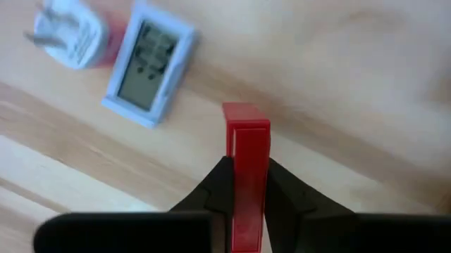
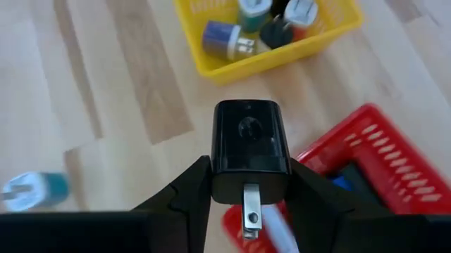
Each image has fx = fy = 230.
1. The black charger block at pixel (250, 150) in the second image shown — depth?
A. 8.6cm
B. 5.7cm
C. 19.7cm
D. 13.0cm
A
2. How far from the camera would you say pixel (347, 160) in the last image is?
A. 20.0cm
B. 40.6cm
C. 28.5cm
A
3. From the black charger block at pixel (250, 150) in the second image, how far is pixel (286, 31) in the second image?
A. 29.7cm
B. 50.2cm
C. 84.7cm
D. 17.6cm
D
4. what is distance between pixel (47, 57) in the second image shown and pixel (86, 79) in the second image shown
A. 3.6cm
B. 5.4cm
B
